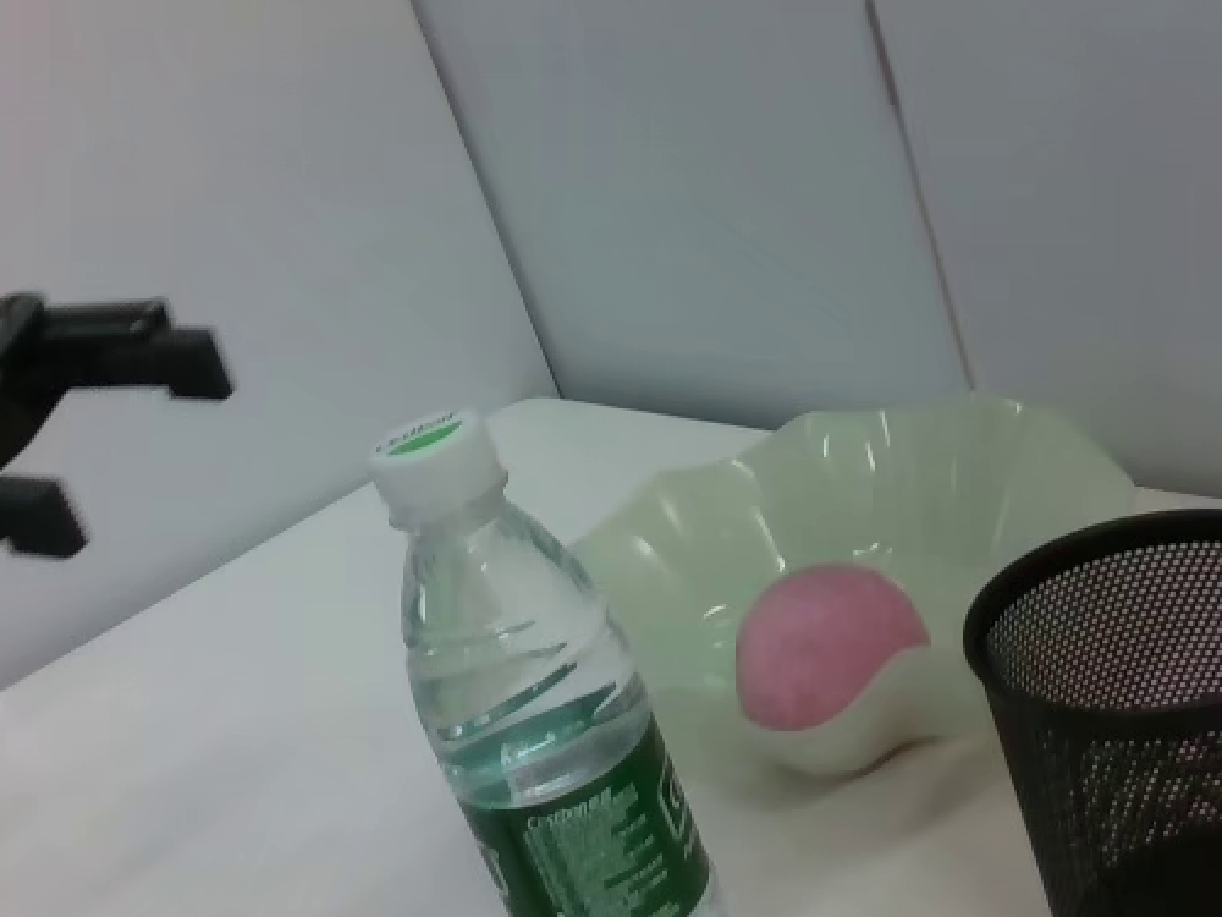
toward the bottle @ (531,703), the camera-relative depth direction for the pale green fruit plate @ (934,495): closer
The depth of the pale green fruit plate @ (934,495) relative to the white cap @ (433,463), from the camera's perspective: farther.
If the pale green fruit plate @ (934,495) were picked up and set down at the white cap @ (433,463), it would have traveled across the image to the left.
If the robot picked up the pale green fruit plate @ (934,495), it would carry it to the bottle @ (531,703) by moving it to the left in the frame.
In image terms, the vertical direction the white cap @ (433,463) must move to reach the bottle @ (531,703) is down.
